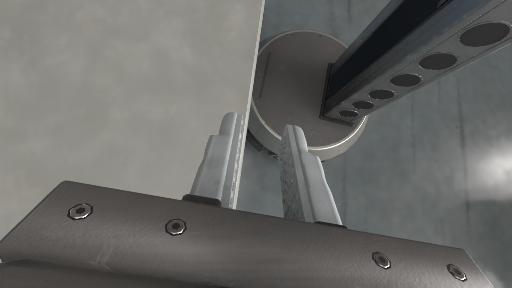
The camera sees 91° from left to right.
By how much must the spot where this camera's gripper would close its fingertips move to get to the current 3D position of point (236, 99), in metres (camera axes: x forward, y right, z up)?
(0.165, -0.027, 0.049)

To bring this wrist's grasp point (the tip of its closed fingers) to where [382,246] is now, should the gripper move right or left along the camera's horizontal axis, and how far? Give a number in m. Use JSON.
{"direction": "right", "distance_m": 0.030}

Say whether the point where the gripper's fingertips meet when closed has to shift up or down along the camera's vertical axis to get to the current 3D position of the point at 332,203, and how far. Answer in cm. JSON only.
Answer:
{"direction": "down", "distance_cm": 2.9}

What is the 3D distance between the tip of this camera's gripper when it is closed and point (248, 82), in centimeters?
18.6

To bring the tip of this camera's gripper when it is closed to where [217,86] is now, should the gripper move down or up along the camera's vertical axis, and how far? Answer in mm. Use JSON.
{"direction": "up", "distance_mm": 66}

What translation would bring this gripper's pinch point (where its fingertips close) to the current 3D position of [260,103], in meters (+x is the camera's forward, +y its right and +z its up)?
(0.765, 0.013, 0.140)

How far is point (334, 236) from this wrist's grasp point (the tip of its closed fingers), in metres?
0.094

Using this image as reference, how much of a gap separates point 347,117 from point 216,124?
2.292 ft

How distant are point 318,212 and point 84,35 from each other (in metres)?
0.351

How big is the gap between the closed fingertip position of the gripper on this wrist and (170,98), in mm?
194

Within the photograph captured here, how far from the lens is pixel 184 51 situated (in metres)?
0.319

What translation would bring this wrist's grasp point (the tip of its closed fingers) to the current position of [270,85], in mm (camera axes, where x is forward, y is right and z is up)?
(782, 51, 209)

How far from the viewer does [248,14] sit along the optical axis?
340 millimetres

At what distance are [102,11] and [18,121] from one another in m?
0.160

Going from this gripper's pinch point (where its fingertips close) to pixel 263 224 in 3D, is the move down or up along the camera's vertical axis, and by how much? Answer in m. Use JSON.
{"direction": "down", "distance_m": 0.027}

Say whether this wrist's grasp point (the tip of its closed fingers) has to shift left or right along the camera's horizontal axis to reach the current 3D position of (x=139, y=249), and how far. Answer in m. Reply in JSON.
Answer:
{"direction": "left", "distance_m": 0.027}

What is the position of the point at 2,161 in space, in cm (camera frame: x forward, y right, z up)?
(27.1, -27.1, -1.9)

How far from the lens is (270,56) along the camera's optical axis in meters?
0.955

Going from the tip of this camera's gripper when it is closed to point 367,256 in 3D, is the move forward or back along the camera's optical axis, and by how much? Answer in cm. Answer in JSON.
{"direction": "back", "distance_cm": 9.0}

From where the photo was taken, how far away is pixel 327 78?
963 mm
